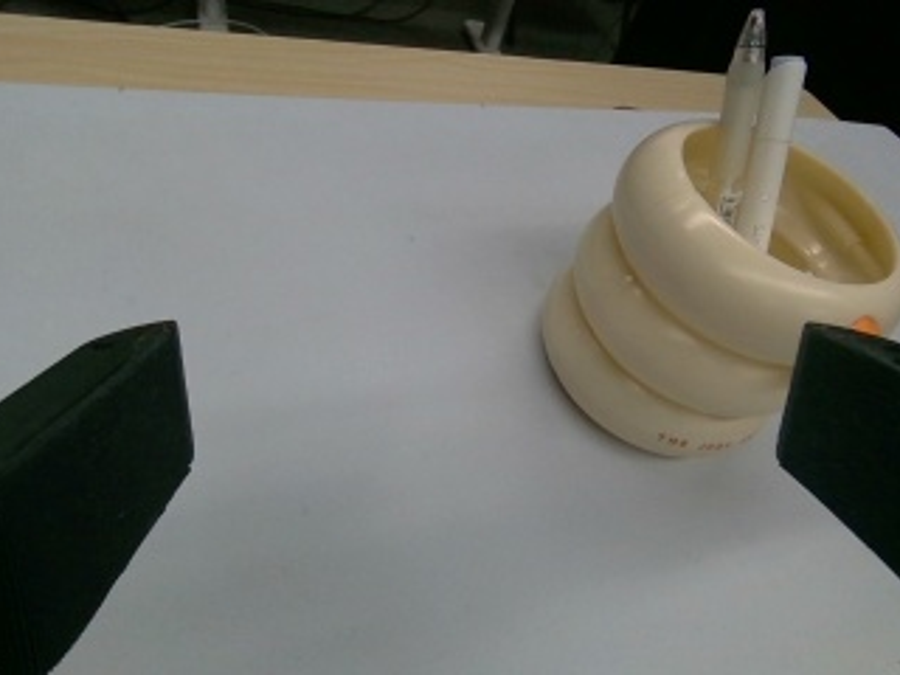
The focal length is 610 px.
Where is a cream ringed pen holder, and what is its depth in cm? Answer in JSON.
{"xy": [679, 307], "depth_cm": 19.2}
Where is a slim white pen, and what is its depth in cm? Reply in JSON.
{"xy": [786, 77], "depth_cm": 19.9}
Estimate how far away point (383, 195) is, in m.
0.300
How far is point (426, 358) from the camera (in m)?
0.246
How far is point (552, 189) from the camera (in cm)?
33.8
